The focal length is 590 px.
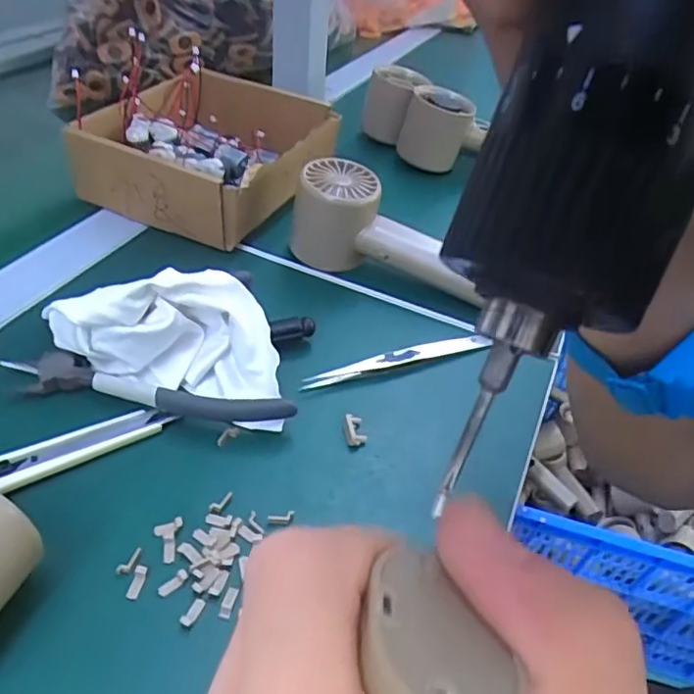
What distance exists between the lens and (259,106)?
0.519 m

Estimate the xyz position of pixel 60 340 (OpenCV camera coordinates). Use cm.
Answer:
(-15.3, -0.3, 31.4)

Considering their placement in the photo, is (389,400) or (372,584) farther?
(389,400)

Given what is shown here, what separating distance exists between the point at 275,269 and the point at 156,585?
0.233 metres

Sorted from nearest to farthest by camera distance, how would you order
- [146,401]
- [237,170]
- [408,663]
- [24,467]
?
1. [408,663]
2. [24,467]
3. [146,401]
4. [237,170]

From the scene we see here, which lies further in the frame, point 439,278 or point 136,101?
point 136,101

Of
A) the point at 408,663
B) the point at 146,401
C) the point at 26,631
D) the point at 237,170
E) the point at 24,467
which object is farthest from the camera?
the point at 237,170

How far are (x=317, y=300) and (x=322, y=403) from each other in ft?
0.309

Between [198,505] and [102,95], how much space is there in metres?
0.511

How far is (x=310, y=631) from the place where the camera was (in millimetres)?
85

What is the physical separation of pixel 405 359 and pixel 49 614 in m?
0.213

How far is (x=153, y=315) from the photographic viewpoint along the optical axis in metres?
0.310

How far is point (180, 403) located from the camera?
30.1cm

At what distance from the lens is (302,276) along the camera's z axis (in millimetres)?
411

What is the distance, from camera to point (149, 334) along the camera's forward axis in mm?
305

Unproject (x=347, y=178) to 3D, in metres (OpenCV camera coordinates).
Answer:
(0.000, -0.112, 0.392)

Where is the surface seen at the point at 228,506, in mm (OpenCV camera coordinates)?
(-55, 74, 272)

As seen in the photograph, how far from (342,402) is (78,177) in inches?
10.44

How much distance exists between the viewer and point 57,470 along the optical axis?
0.895 feet

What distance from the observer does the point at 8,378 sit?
1.018 ft

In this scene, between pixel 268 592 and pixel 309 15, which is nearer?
pixel 268 592

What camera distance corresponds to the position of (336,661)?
0.272ft

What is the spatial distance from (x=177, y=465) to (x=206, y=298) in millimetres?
86
